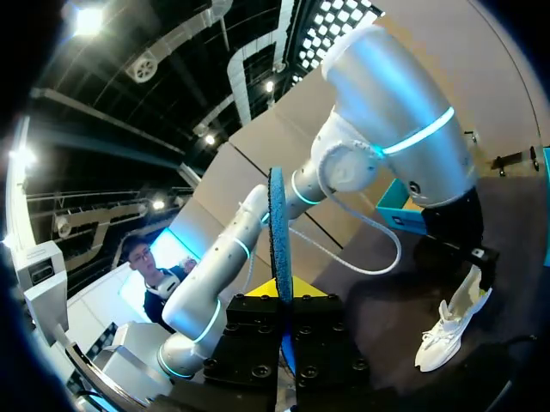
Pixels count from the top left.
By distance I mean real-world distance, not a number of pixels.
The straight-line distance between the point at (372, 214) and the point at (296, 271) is 1.30 meters.
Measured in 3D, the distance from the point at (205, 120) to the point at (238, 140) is 4.94 meters.
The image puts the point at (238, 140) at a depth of 1.59 meters.
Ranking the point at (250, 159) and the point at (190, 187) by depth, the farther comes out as the point at (190, 187).
